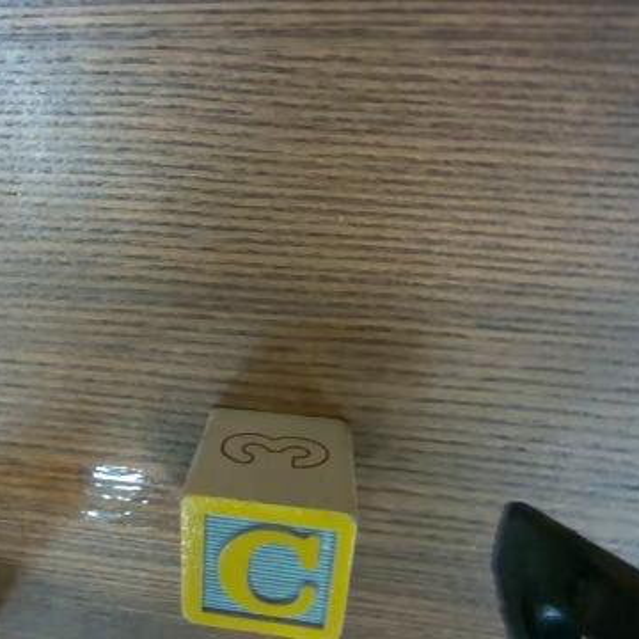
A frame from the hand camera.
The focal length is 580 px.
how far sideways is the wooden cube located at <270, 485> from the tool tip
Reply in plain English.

For the fingers to line up with the wooden cube located at <270, 485>, the hand should shift 0.5 centimeters right.

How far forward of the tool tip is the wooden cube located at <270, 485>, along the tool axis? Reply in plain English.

Along the gripper's pointing direction, the wooden cube located at <270, 485> lies ahead of the fingertips by 0.6 centimeters.

